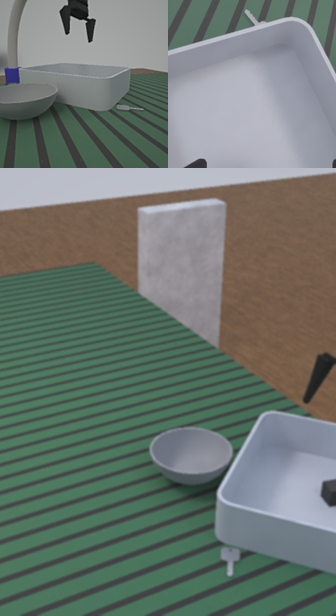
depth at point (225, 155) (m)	0.298
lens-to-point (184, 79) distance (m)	0.318
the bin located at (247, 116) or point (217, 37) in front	point (217, 37)
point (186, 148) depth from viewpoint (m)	0.296
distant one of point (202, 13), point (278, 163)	point (202, 13)
